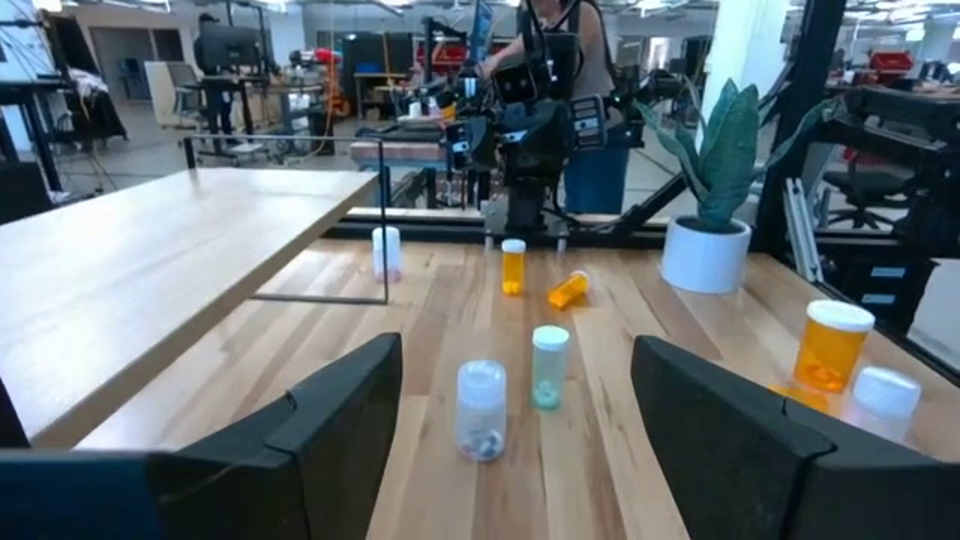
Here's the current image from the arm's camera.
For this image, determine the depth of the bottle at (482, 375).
32.4 cm.

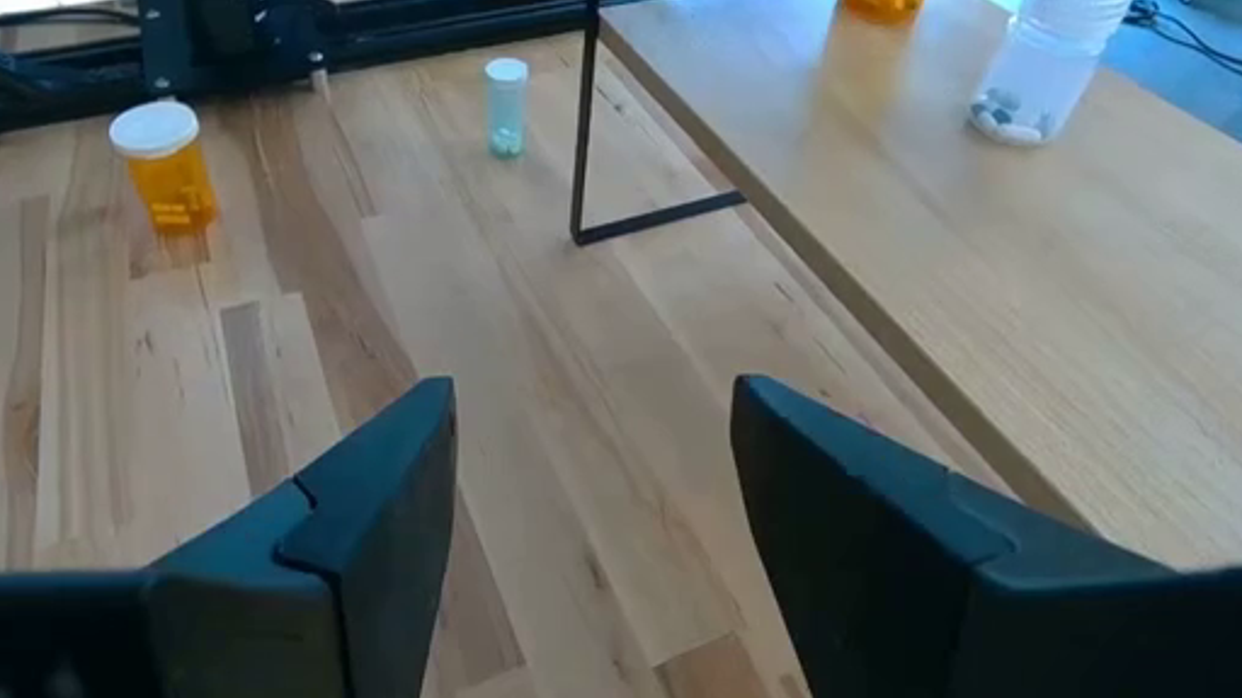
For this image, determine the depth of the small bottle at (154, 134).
42.5 cm.

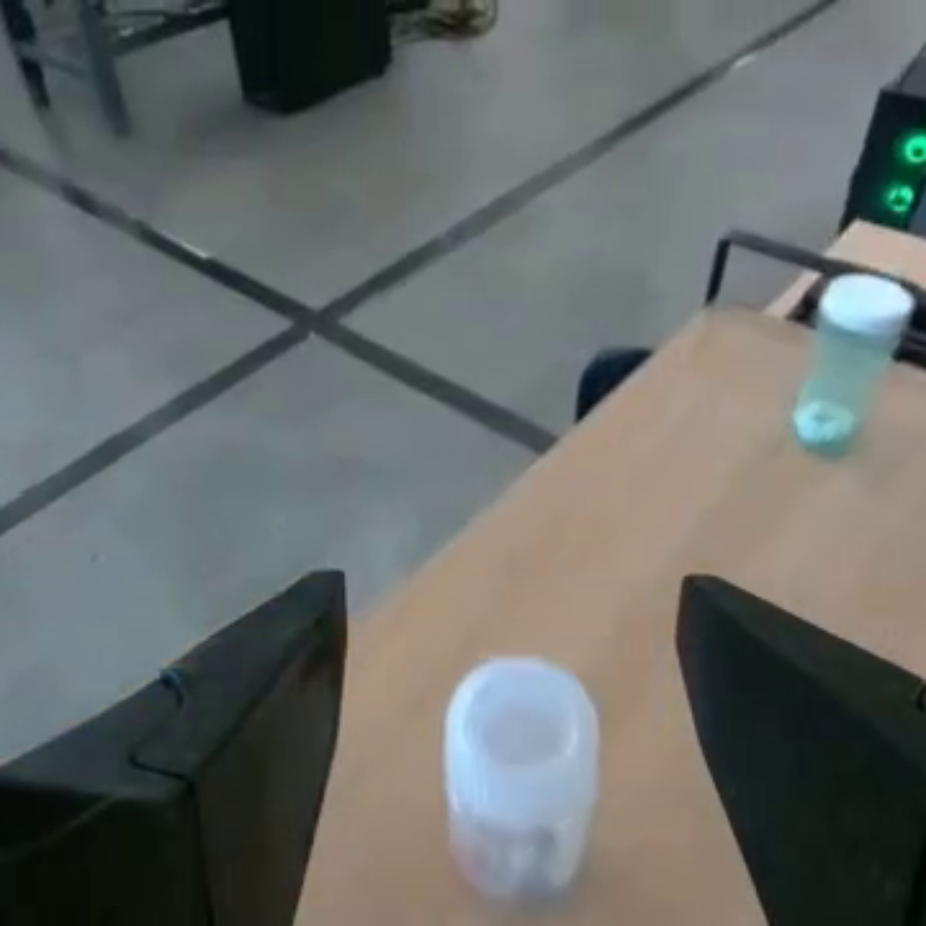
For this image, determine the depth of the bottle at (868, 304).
27.2 cm.

